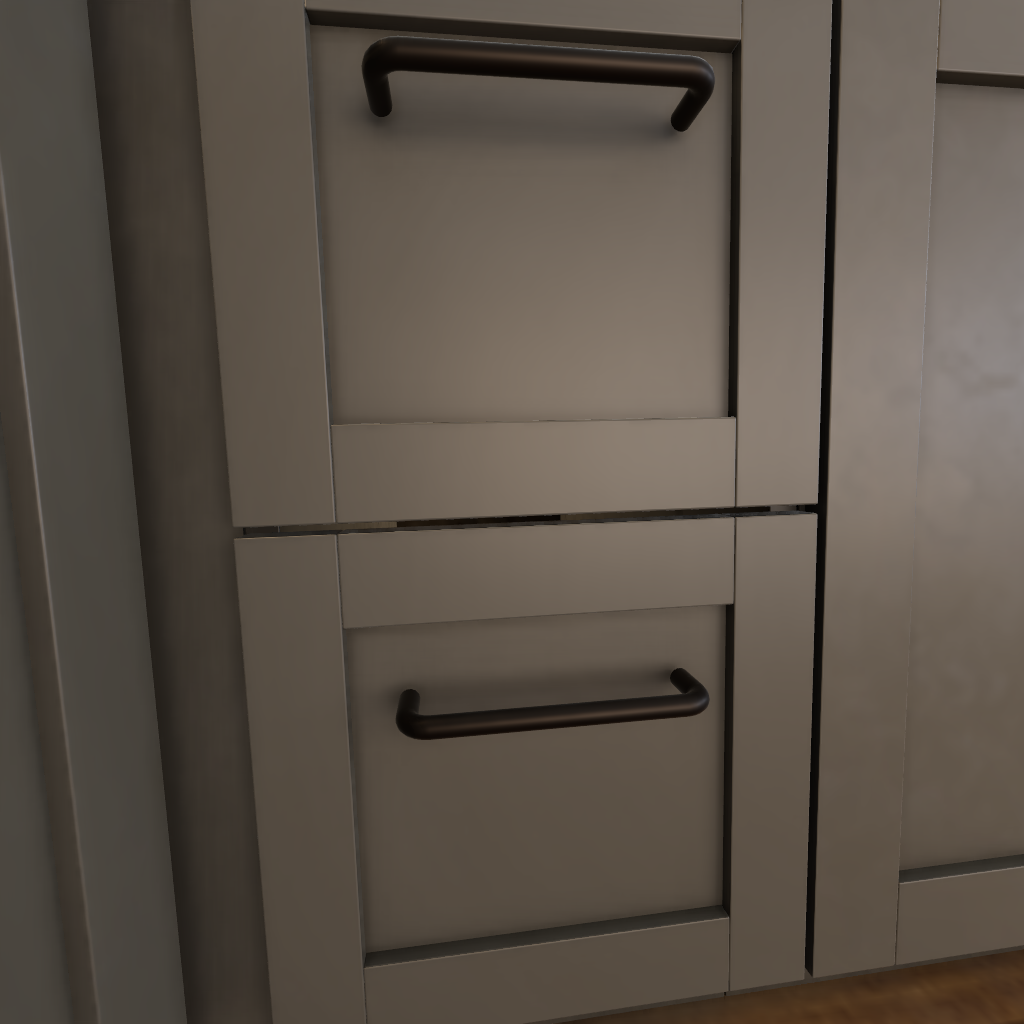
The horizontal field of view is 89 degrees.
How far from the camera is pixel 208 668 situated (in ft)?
0.916

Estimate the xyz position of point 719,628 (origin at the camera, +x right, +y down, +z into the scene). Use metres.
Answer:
(0.121, 0.068, 0.302)

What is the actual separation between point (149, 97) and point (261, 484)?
0.640 feet

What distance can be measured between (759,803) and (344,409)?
1.070 feet

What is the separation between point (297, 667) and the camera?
0.266 metres

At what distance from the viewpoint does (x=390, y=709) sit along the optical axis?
0.283 m

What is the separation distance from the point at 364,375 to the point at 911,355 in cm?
30.2

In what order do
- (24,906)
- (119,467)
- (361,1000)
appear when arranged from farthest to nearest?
(361,1000)
(119,467)
(24,906)

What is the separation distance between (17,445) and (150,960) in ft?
0.770

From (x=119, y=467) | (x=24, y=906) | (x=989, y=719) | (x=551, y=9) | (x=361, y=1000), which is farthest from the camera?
(x=989, y=719)

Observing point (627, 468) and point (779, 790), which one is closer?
point (627, 468)

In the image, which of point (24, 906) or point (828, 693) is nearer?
point (24, 906)

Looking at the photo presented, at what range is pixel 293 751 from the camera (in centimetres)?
27.0

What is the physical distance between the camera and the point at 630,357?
0.281 m

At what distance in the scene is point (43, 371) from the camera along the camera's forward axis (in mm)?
187

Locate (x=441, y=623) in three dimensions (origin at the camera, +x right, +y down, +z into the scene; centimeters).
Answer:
(-3.8, 6.1, 28.2)

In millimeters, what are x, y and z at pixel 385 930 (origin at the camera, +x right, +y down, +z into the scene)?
(-72, 238, 295)

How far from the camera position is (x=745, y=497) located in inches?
11.30

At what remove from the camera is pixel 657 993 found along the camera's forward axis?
0.309 meters

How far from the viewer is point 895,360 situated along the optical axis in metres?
0.290

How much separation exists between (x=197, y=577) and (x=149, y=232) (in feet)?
0.574

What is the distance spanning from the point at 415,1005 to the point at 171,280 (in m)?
0.413

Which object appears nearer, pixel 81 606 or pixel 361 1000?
pixel 81 606
